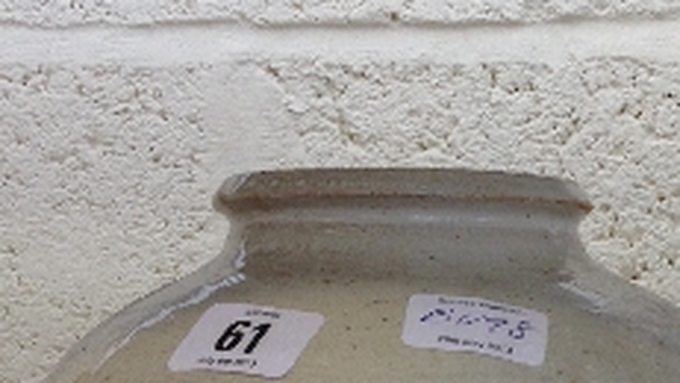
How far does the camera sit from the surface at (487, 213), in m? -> approx. 0.98 metres
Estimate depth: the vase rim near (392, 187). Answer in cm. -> approx. 97 centimetres
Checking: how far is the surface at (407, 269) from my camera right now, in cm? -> approx. 97 centimetres
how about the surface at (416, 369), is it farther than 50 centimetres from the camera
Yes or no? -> yes
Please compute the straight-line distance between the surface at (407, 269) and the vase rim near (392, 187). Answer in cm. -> approx. 3 centimetres
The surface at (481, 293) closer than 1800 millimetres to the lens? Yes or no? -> yes
